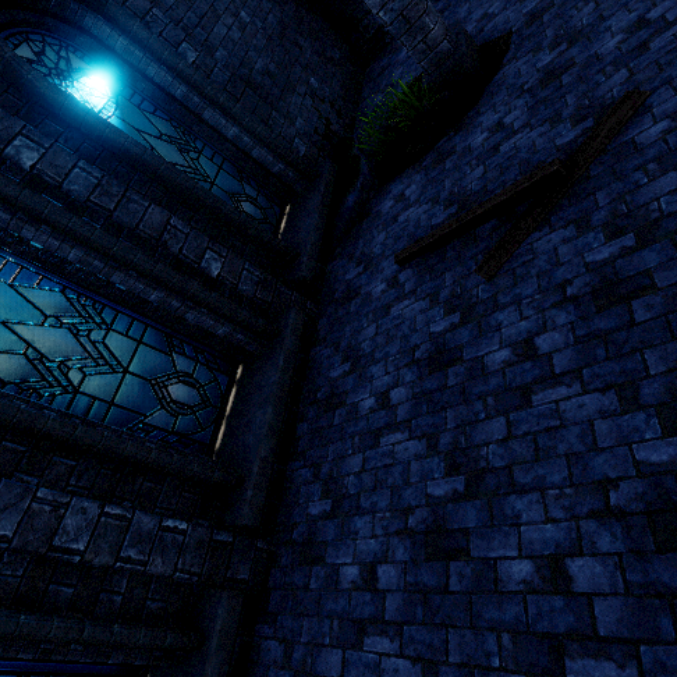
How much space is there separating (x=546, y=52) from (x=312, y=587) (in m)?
6.05

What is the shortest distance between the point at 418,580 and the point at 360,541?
70cm

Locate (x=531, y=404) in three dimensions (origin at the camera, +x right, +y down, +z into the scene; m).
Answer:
(1.36, 0.46, 3.05)

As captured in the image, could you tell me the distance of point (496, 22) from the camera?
6.10 m

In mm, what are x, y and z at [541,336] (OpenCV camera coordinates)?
(1524, -20, 3236)

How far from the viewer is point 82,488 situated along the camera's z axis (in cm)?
378

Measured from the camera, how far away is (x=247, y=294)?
5.49 meters

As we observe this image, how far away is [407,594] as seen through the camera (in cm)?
317

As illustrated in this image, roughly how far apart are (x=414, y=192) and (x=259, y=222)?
92.9 inches

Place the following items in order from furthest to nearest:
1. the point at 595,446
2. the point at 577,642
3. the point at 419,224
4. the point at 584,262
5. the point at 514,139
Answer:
1. the point at 419,224
2. the point at 514,139
3. the point at 584,262
4. the point at 595,446
5. the point at 577,642

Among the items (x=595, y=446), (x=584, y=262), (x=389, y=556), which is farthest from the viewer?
(x=389, y=556)

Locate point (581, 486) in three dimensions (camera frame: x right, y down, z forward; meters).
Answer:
(1.44, 0.87, 2.56)

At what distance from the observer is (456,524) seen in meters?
3.11

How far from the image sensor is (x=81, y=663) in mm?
3727

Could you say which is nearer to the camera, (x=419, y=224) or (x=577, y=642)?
(x=577, y=642)

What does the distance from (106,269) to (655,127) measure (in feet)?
16.2

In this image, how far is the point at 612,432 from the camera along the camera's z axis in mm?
2559

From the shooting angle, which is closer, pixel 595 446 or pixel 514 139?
pixel 595 446

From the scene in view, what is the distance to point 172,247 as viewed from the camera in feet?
16.4

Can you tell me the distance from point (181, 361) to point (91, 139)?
2532 mm

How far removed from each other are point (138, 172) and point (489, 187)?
3.87 m

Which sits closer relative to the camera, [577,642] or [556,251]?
[577,642]

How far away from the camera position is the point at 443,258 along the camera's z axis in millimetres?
4584
